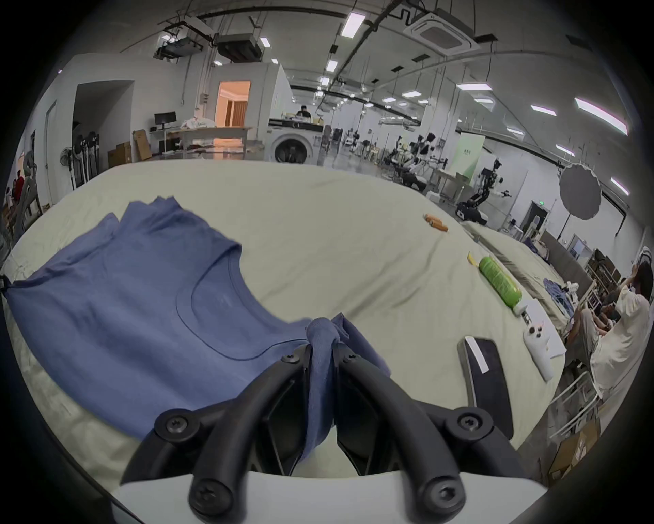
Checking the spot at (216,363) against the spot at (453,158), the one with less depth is the spot at (216,363).
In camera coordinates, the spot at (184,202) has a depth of 379 mm.
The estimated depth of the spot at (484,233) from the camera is 1234 mm.
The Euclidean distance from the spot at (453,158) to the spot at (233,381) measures 6338 mm.
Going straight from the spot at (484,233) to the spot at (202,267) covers 1788 mm.
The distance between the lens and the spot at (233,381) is 146 mm.
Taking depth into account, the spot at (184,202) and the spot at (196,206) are 49 mm apart.
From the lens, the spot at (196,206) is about 374 mm away.
